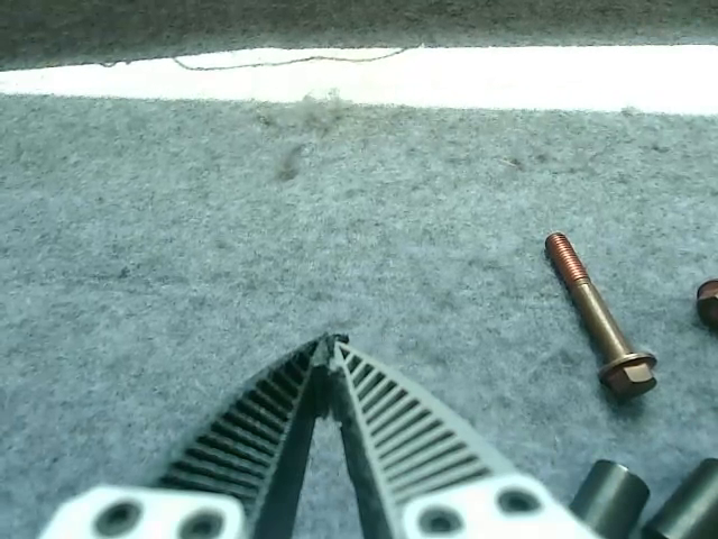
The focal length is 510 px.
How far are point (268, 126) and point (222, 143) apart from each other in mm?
28

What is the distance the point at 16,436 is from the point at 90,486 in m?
0.041

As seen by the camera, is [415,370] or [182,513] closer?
[182,513]

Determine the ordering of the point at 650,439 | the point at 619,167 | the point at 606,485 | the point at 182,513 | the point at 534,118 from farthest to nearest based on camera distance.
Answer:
the point at 534,118
the point at 619,167
the point at 650,439
the point at 606,485
the point at 182,513

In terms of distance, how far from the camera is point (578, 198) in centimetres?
24.8

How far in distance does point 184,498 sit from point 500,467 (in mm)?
48

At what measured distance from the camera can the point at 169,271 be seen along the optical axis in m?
0.239

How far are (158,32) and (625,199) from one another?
0.326 m

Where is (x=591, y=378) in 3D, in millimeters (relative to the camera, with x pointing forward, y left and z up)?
(195, -89, -42)

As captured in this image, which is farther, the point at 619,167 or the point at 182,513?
the point at 619,167

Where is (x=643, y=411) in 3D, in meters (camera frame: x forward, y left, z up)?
(0.188, -0.105, -0.053)

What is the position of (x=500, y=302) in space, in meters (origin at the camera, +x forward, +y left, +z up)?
(0.217, -0.061, -0.015)

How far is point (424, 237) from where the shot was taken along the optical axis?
240 millimetres

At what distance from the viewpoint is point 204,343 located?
0.708 feet

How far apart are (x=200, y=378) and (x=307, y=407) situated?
0.110 meters

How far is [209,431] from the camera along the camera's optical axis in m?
0.090

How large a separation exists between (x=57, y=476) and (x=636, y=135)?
0.311 meters

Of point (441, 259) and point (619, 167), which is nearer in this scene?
point (441, 259)

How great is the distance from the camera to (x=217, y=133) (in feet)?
0.968

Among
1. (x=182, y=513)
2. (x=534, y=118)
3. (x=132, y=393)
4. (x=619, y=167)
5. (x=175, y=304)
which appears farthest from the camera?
(x=534, y=118)

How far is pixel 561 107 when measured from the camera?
0.287m

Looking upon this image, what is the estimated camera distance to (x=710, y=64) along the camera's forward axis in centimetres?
30.1

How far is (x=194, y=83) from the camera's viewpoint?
0.324m
